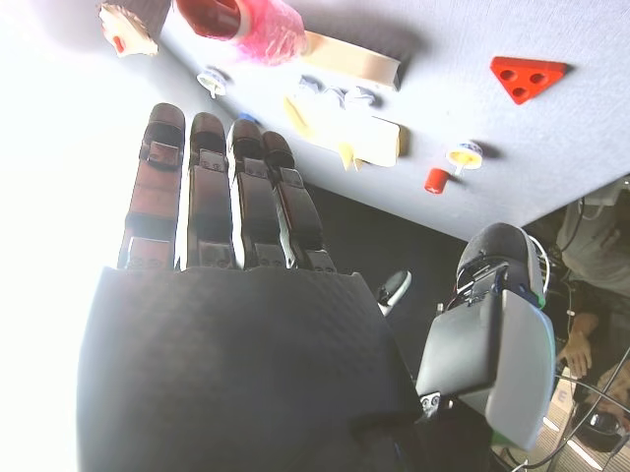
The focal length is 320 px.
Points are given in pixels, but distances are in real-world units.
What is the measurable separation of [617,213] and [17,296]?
1.784 m

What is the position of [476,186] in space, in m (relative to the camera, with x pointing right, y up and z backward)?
(0.249, 0.104, -0.481)

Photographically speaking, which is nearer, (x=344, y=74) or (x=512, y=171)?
(x=344, y=74)

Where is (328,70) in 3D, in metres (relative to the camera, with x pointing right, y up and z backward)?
(0.010, 0.160, -0.270)

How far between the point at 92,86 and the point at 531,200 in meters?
0.659

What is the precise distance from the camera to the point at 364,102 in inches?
14.60

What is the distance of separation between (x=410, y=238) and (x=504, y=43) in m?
0.759

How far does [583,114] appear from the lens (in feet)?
0.849

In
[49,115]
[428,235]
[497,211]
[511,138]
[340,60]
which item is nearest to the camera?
[340,60]

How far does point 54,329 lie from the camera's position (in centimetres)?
50.4

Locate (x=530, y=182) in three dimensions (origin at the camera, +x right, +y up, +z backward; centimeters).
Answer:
(28.3, 9.4, -40.4)

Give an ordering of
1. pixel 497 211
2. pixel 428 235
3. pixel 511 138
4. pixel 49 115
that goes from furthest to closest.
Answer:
pixel 428 235 > pixel 497 211 > pixel 49 115 > pixel 511 138

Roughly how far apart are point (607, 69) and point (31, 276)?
0.716 metres

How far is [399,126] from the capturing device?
16.03 inches

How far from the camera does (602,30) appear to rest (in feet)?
0.612

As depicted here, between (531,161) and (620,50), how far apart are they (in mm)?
175

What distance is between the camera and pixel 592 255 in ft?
4.054

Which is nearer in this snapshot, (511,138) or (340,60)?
(340,60)

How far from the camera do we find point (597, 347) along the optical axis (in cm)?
134.7

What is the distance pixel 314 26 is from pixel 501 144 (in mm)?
241

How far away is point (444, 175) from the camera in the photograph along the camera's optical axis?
0.471m

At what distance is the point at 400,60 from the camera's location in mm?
292

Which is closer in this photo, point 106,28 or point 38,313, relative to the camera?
point 106,28
